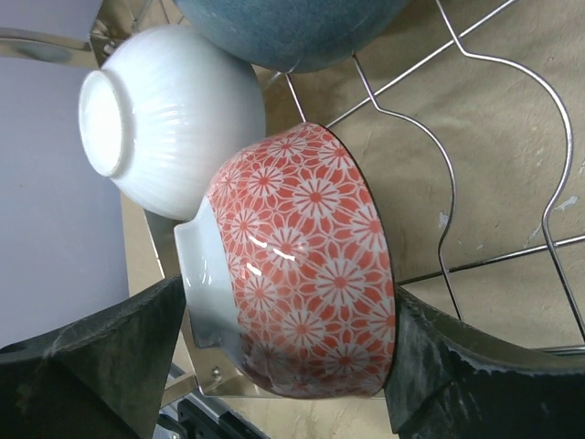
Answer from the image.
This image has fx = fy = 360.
The Euclidean distance from the gripper fingertips to the dark blue bowl near <283, 36> is 3.9 in.
Laterally, the white bowl near <171, 105> lies away from the gripper tips by 2.1 in left.
The forward offset of the white bowl near <171, 105> from the gripper's fingertips along the tool axis is 3.0 in.
